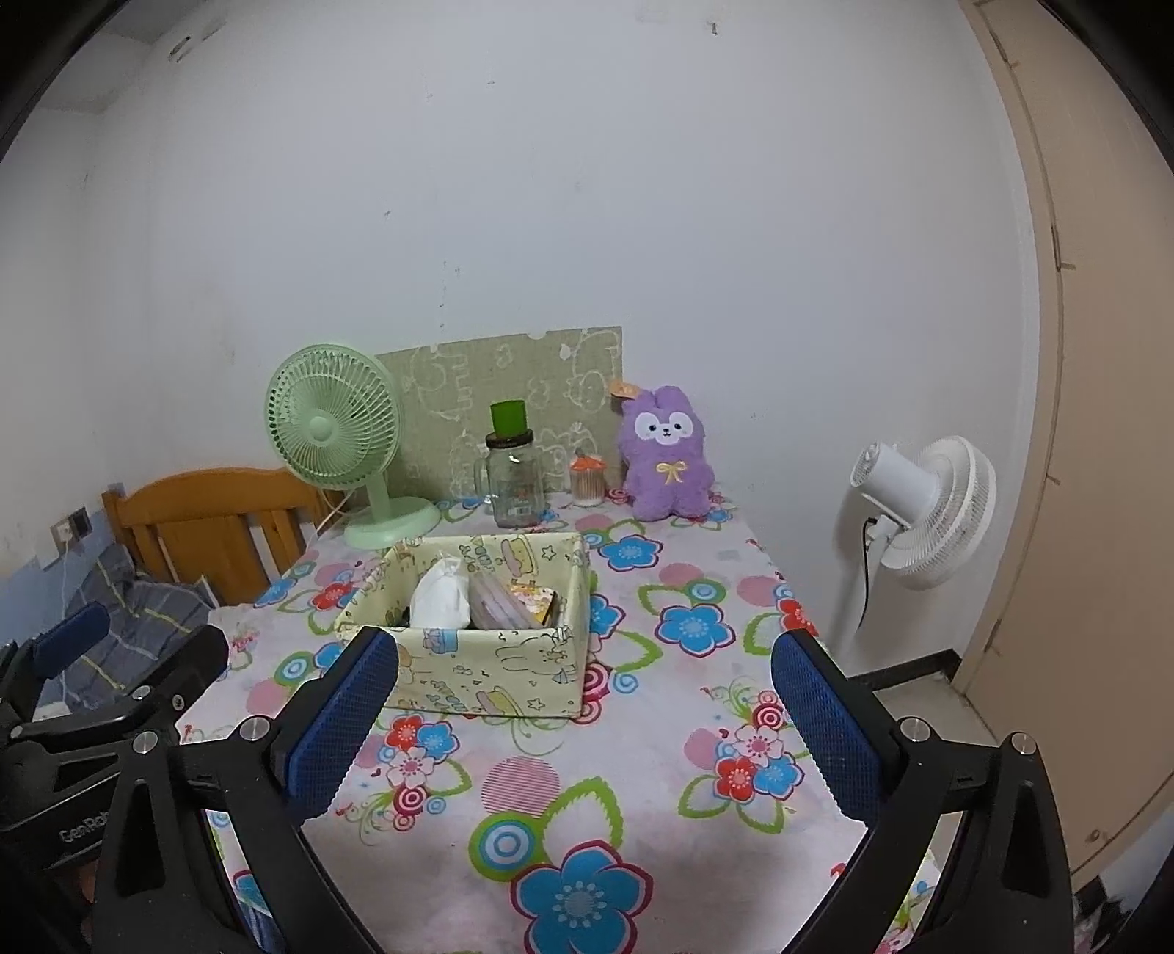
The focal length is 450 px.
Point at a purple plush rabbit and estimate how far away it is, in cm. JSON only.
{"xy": [662, 435], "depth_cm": 67.1}
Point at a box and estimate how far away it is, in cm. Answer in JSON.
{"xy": [450, 671], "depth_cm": 32.0}
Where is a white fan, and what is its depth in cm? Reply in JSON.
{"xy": [935, 498], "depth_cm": 59.6}
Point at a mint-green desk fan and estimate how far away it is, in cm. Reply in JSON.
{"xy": [332, 402], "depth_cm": 52.2}
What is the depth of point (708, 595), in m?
0.49
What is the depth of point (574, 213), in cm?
63.0
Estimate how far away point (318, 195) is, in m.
0.58
